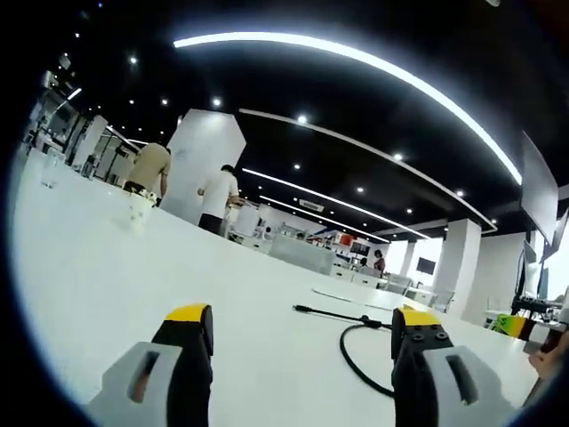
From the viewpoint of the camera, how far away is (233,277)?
0.39 meters

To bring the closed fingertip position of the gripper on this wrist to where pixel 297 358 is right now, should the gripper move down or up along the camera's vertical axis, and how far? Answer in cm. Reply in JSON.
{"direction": "down", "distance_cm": 10.0}

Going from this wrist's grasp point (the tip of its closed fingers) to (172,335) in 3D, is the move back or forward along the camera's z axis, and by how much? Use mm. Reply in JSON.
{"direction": "back", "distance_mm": 61}

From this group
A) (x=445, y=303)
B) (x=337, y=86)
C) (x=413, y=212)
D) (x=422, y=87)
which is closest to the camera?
(x=422, y=87)

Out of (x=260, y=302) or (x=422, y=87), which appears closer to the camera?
(x=260, y=302)

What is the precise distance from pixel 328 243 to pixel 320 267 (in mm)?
4369

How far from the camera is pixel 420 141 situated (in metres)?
2.40

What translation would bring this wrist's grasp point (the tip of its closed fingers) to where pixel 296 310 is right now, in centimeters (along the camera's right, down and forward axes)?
(-0.2, 12.4, 20.0)

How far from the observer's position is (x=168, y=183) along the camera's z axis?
96.50 inches

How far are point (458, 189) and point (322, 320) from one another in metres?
4.25

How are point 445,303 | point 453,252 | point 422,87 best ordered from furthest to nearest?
point 453,252 > point 445,303 > point 422,87

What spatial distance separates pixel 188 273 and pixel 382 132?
10.510ft

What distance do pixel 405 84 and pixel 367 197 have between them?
3.61 meters

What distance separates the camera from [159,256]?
28.8 cm

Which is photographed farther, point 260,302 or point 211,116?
point 211,116

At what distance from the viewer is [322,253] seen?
1.27 meters

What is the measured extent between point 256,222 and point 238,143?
1834 millimetres

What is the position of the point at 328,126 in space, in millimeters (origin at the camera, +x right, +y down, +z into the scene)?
(525, -1622, 3018)

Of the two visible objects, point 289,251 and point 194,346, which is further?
point 289,251

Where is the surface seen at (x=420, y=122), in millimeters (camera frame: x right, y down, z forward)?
(1766, -1389, 2023)

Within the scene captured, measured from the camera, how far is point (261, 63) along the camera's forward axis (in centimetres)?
196.9

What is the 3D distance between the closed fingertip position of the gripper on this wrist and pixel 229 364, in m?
0.09

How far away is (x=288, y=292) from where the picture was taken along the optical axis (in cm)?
44.9

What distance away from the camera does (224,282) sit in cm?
33.6

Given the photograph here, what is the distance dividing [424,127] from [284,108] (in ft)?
7.63

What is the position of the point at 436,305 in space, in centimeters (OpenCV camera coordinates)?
(244.7, 155.5, 240.4)

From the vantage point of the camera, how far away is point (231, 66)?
204.7 cm
